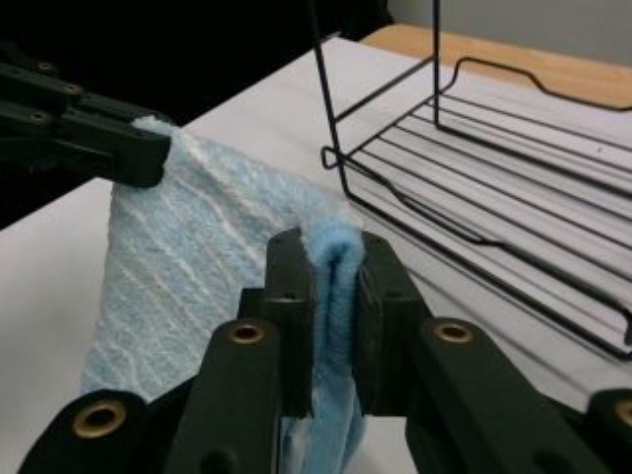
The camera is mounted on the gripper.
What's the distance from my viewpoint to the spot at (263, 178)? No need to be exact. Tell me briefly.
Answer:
Somewhere near 140 millimetres.
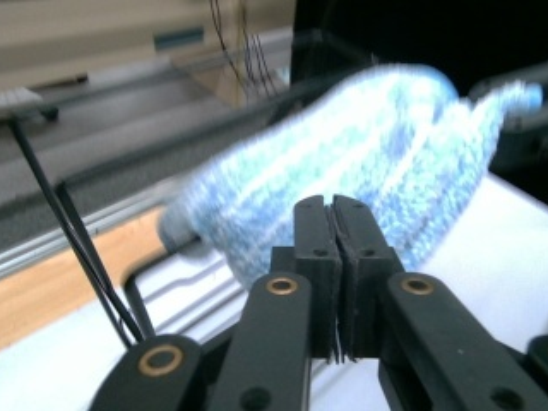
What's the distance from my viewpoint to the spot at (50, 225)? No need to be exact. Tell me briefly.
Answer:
Somewhere near 1211 millimetres.
